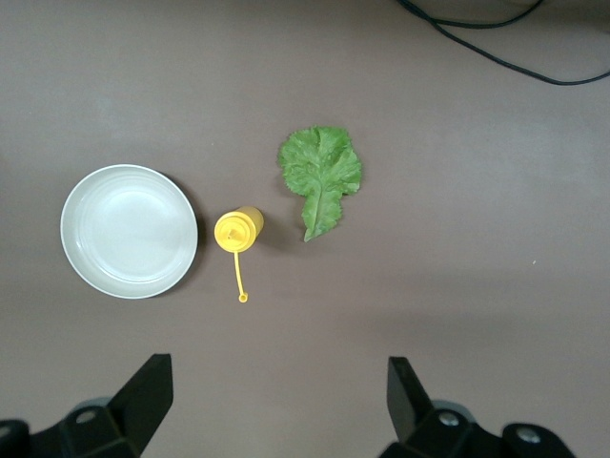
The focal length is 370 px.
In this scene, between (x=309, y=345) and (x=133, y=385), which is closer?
(x=133, y=385)

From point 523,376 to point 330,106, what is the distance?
53.3cm

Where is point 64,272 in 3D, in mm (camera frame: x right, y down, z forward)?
(-374, 64, 561)

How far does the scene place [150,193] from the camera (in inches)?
21.28

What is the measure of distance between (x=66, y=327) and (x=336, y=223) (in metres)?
0.45

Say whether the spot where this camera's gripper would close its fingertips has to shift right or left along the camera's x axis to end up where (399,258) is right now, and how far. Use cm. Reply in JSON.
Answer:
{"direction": "right", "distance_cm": 15.3}

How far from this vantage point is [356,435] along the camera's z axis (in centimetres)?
60.7

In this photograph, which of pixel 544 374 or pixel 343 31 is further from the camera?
pixel 544 374

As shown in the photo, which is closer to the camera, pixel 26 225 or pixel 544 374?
pixel 26 225

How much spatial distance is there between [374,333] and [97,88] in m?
0.55

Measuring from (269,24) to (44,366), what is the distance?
2.063 ft

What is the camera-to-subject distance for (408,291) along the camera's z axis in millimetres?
577

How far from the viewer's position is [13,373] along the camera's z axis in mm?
579

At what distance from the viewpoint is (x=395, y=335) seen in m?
0.58

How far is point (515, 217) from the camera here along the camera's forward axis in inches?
22.29

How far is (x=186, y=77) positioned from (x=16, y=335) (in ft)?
1.57

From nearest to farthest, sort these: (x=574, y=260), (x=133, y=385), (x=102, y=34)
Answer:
(x=133, y=385), (x=102, y=34), (x=574, y=260)

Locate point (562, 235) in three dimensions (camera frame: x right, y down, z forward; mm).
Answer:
(399, 7, 571)

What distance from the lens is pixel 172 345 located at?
22.82 inches

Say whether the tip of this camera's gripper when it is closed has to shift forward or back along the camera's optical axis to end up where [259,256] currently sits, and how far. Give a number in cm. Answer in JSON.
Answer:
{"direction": "forward", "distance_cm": 40.2}

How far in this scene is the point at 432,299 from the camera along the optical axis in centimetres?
57.9

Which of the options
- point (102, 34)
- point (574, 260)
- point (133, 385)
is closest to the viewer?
point (133, 385)

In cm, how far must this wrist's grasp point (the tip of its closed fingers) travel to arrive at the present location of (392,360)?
4.9

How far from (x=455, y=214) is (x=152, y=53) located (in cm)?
50.4

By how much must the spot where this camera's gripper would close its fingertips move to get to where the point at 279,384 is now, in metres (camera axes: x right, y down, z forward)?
(-0.035, 0.187, 0.428)

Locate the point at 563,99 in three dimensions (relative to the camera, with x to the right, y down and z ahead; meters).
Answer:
(0.382, -0.196, 0.546)

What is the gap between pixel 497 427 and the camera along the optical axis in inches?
24.02
